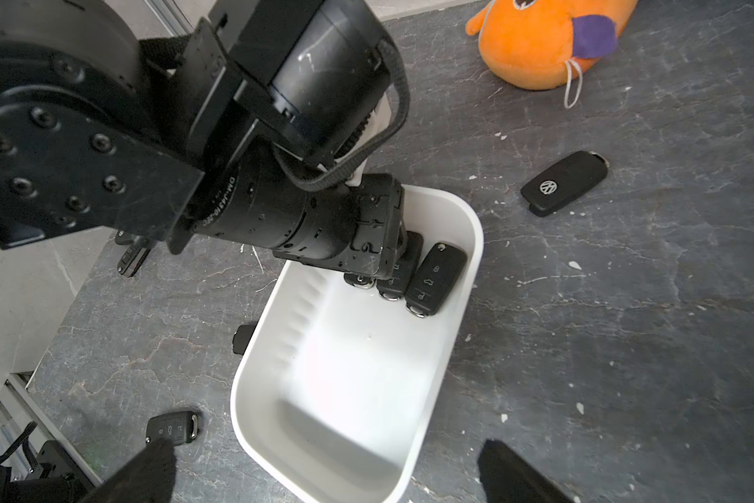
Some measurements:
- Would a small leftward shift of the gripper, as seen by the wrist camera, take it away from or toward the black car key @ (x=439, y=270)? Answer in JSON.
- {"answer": "away from"}
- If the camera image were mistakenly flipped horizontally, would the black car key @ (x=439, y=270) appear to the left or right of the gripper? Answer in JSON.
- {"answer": "left"}
